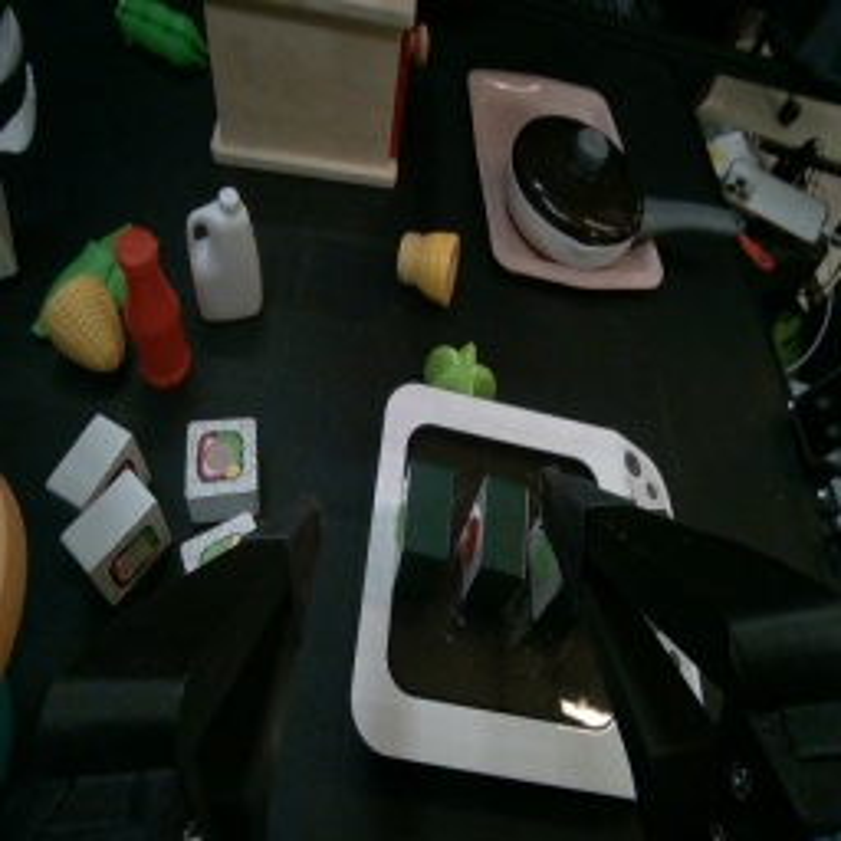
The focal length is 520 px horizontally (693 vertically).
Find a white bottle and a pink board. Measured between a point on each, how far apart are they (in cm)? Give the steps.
White bottle: at (225, 251), depth ≈ 30.0 cm
Pink board: at (497, 110), depth ≈ 49.6 cm
Offset in the image plane ≈ 24.3 cm
Depth offset = 49.6 - 30.0 = 19.6 cm
Total distance = √(offset in the image plane² + depth offset²) = √(24.3² + 19.6²) = 31.2 cm
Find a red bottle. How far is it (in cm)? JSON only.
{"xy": [139, 297], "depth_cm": 26.3}
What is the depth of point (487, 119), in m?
0.48
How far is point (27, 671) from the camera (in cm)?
23.1
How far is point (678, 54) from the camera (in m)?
0.62
